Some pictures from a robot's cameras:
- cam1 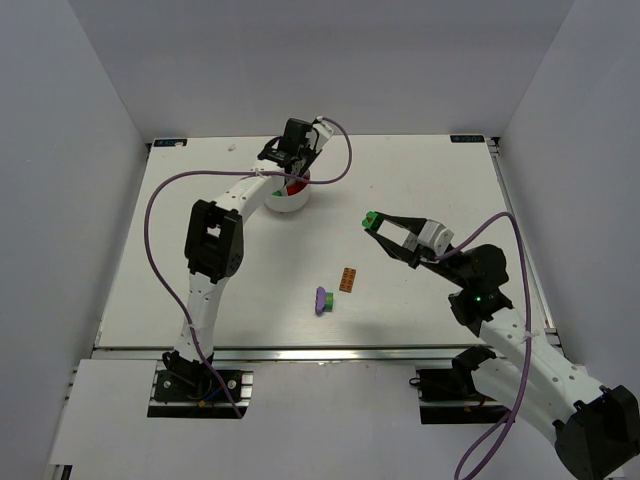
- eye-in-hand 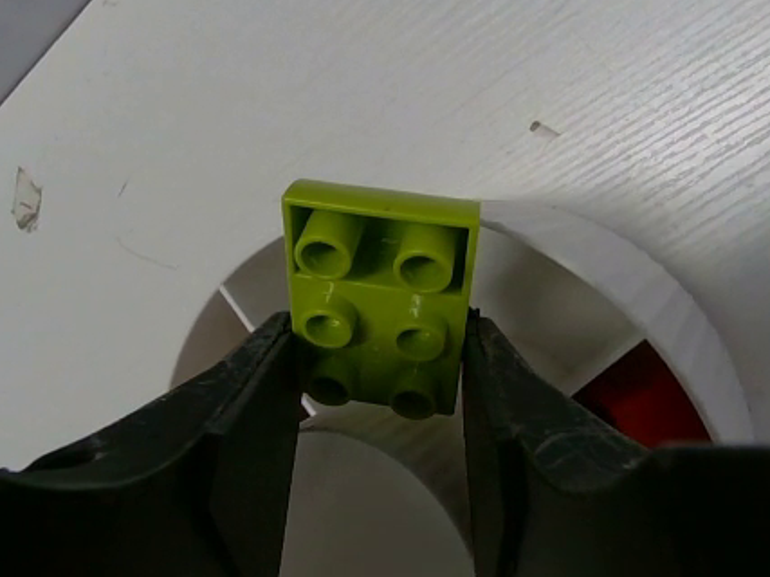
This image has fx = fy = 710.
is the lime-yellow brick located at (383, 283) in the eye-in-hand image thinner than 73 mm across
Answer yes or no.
yes
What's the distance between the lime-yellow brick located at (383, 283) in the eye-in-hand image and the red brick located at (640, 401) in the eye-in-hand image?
58 mm
